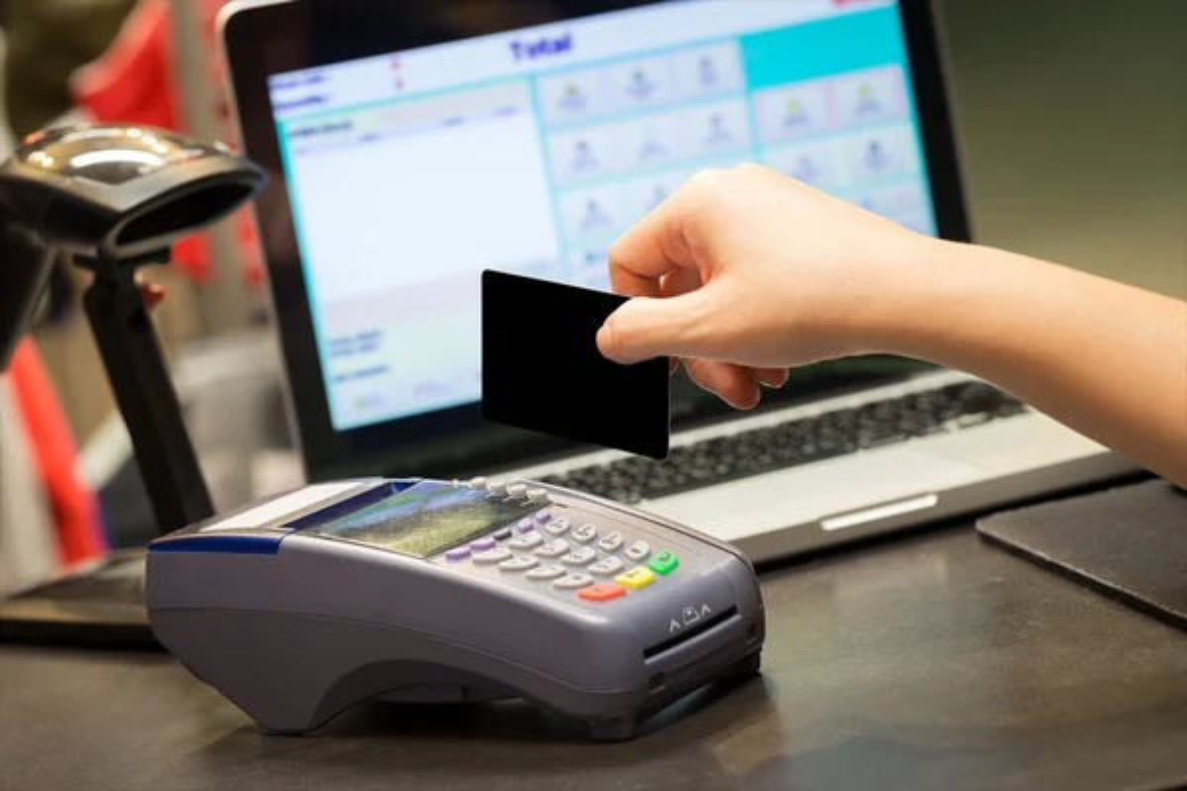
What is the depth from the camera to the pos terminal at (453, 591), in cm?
105.5
